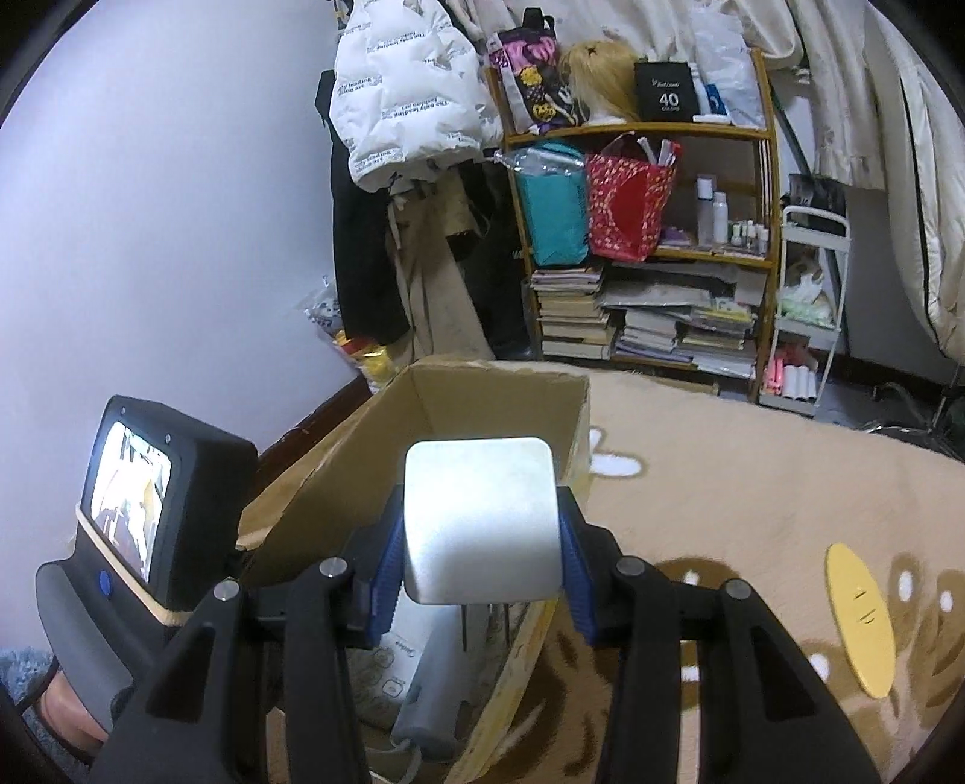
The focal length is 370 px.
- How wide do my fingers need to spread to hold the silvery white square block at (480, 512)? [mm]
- It measures about 42 mm.
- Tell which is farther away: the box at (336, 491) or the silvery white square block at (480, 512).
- My answer is the box.
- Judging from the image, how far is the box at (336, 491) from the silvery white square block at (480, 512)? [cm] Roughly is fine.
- About 16 cm apart.
